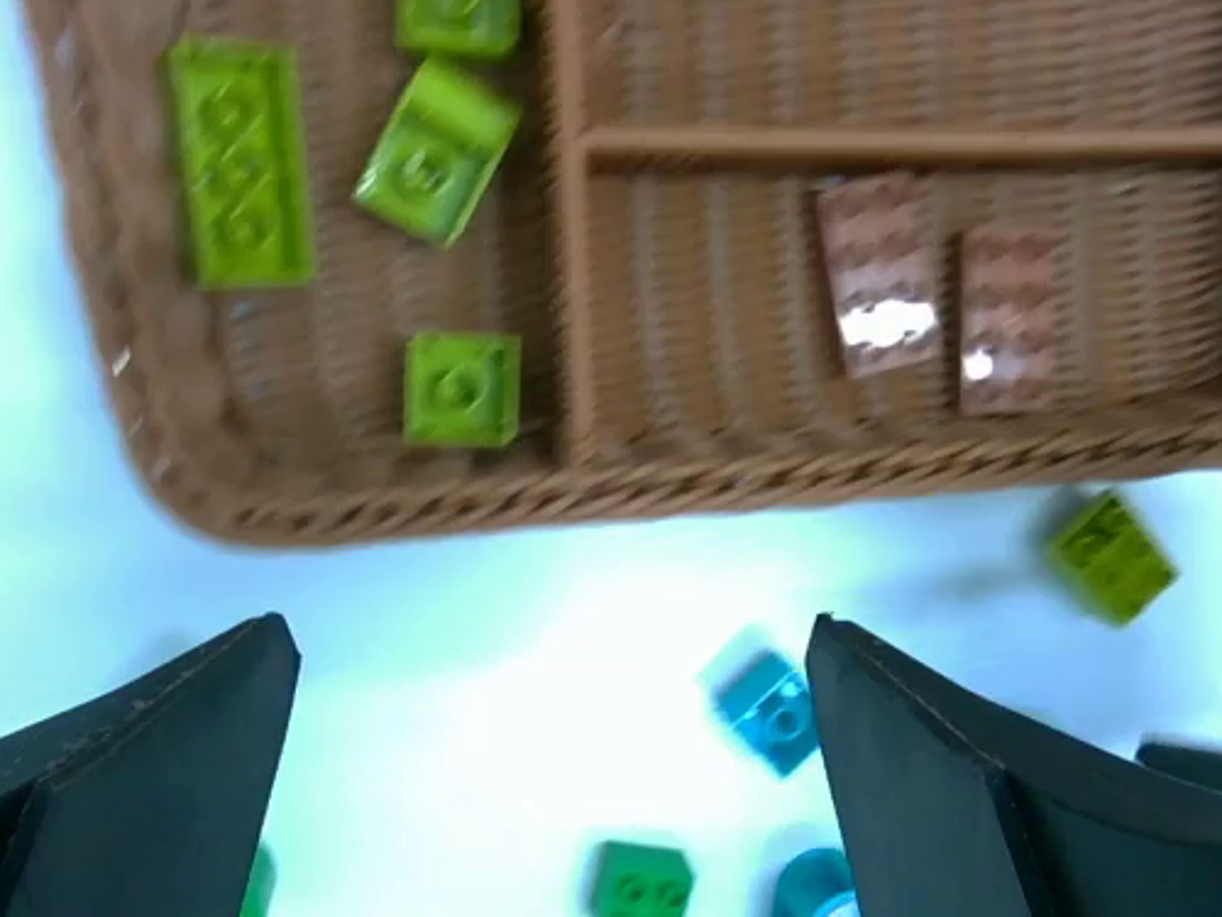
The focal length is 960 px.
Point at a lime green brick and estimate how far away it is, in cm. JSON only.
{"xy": [235, 101], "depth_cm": 26.7}
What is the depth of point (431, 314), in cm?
31.1
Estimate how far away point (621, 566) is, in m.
0.344
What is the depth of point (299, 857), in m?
0.346
